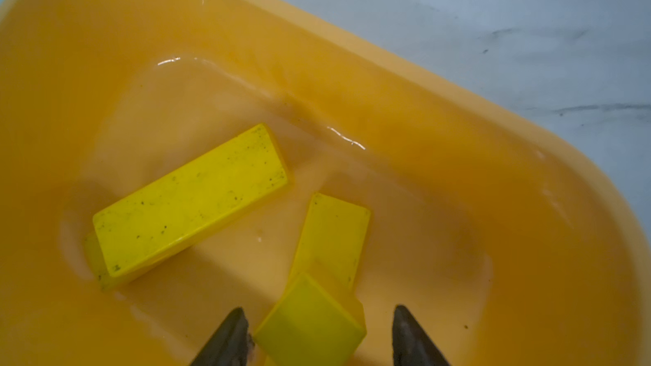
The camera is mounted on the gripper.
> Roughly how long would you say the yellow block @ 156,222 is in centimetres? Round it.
9 cm
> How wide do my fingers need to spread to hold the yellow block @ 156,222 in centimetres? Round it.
3 cm
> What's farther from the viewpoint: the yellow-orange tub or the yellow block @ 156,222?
The yellow-orange tub
